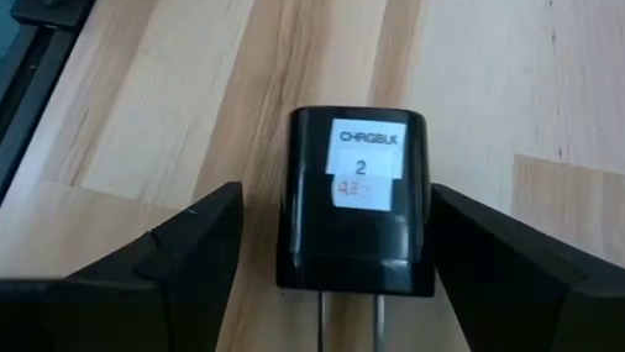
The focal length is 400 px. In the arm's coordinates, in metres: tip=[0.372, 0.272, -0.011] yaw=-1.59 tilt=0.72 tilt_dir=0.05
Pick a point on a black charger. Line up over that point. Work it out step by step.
Black charger: at (352, 240)
Where the gripper would land: (336, 199)
Offset right in the picture ≈ 0.001 m
Offset up in the picture ≈ -0.013 m
Picture right, in the arm's axes = (cos(yaw), sin(yaw)) = (cos(-1.59), sin(-1.59)) = (-0.019, -1.000)
Picture up, in the arm's axes = (-sin(yaw), cos(yaw)) = (1.000, -0.019)
Move = offset right · picture right + offset up · picture up = 0.001 · (-0.019, -1.000) + (-0.013) · (1.000, -0.019) = (-0.013, -0.001) m
New position = tip + move = (0.372, 0.272) + (-0.013, -0.001) = (0.359, 0.271) m
Distance to move = √((-0.013)² + (-0.001)²) = 0.013 m
Lined up before the move (within 0.02 m)? 0.013 < 0.02, so yes
